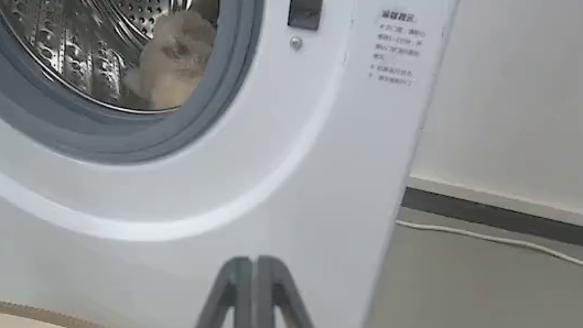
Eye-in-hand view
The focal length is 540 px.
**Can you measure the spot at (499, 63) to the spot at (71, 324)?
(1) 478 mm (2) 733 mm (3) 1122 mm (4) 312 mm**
2

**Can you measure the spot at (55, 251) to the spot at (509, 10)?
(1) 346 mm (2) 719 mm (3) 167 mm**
2

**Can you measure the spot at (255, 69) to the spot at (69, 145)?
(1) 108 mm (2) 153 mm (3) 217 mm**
3

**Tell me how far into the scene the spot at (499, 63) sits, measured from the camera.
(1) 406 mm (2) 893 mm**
2

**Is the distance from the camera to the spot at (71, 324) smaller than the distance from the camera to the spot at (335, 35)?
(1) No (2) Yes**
1

